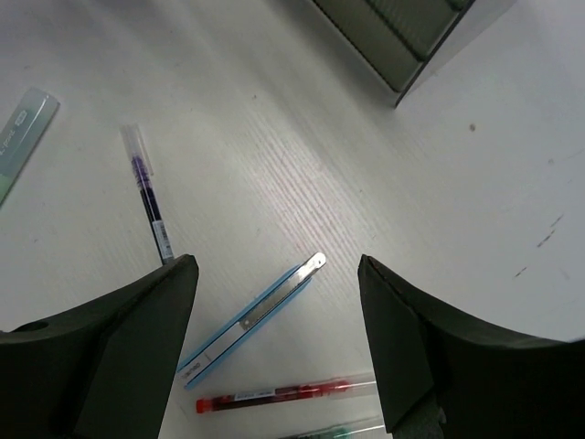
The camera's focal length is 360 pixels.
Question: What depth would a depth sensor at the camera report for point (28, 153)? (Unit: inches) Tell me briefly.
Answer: Point (28, 153) sits about 11 inches away.

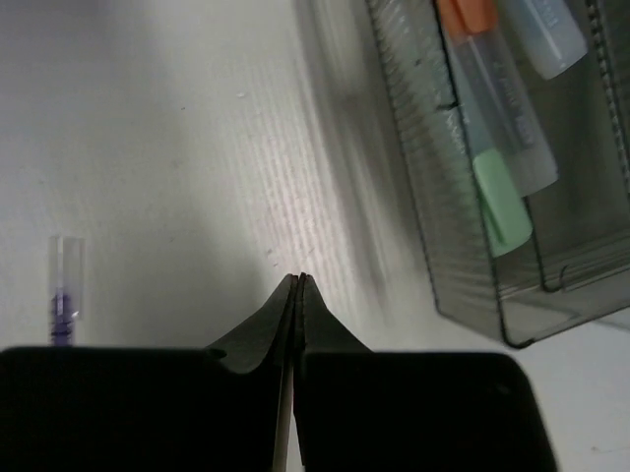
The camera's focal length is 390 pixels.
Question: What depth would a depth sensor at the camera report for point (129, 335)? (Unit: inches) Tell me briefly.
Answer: Point (129, 335) sits about 8 inches away.

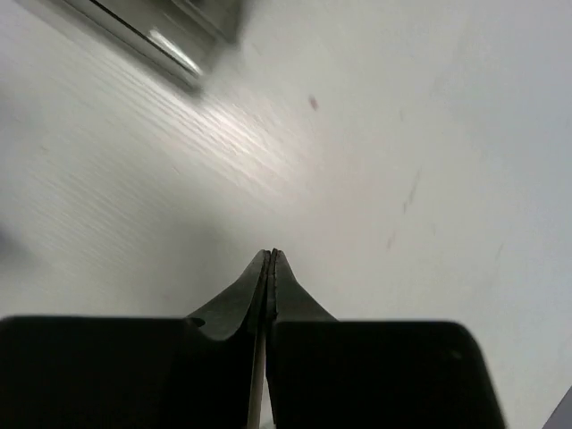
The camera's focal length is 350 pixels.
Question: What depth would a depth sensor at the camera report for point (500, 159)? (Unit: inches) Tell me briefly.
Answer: Point (500, 159) sits about 12 inches away.

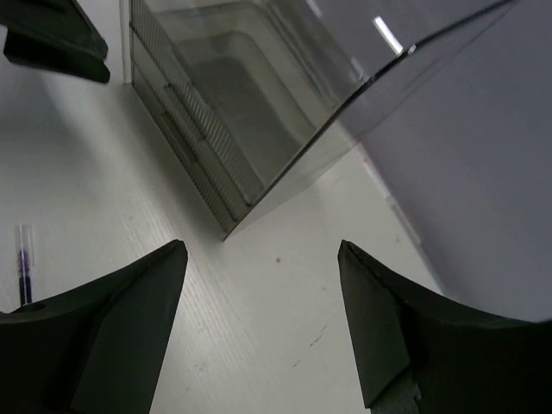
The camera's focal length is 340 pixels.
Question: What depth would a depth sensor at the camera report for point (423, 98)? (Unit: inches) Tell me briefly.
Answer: Point (423, 98) sits about 17 inches away.

